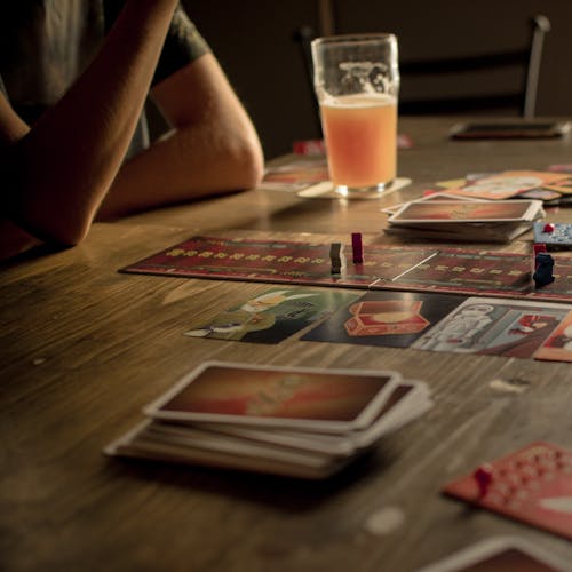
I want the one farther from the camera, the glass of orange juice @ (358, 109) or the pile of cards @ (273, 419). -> The farther one is the glass of orange juice.
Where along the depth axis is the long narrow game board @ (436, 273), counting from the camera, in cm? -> Roughly 94.2 cm from the viewpoint.
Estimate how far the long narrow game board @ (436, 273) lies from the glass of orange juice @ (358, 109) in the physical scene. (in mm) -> About 284 mm, straight-line.
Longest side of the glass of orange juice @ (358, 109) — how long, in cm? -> I'd say 13.1 cm.
